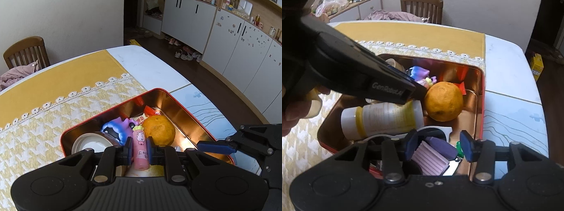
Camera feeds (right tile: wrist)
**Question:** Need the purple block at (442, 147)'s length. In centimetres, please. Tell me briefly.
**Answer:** Best guess, 3.9 cm.

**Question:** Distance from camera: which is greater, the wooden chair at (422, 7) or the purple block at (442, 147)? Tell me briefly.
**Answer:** The wooden chair is further away.

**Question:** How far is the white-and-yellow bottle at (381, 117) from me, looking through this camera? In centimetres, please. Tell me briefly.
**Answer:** The depth is 17.1 cm.

